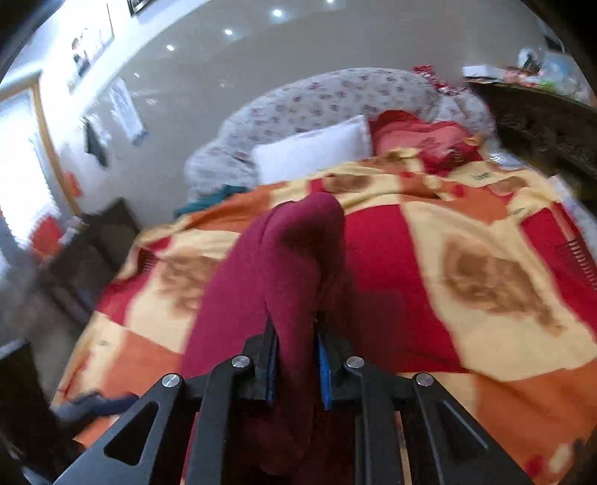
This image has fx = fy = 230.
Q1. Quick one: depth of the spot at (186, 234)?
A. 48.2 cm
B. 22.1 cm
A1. A.

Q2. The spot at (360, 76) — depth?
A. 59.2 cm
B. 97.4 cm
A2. A.

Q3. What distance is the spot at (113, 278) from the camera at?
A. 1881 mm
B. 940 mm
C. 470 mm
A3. A.

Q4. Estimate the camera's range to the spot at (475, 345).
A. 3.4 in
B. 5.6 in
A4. B.

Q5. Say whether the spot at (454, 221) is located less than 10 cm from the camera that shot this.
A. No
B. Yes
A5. A.

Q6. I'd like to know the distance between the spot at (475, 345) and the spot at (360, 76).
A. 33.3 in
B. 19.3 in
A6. A.

